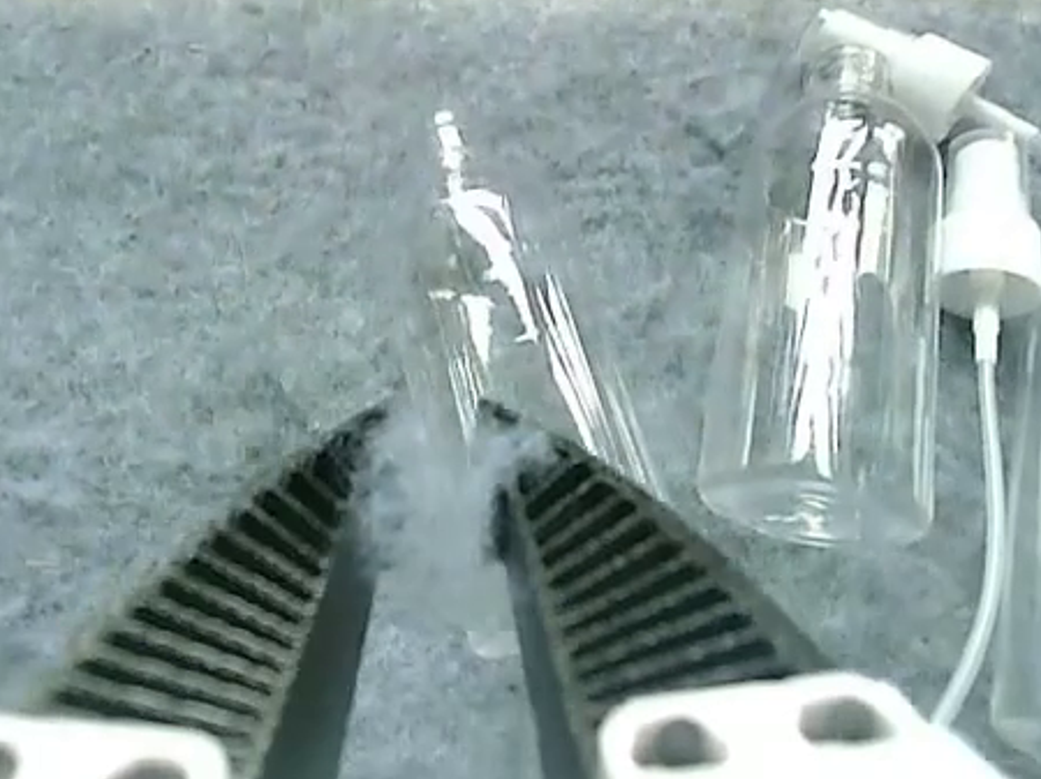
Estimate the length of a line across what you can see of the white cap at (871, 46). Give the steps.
Real span ≈ 4.1 cm
Endpoints: (816, 14), (963, 101)
Span in the image = √((963 - 816)² + (101 - 14)²) = 171 px
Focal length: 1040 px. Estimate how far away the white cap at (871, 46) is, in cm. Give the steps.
Distance = focal length · real span / span in the image = 1040 · 4.1 / 171 = 24.9 cm
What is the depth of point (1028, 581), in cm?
20.9
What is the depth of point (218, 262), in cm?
24.2
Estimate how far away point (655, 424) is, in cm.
22.4
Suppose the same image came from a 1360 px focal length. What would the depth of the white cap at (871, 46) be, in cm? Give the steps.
Distance = focal length · real span / span in the image = 1360 · 4.1 / 171 = 32.6 cm
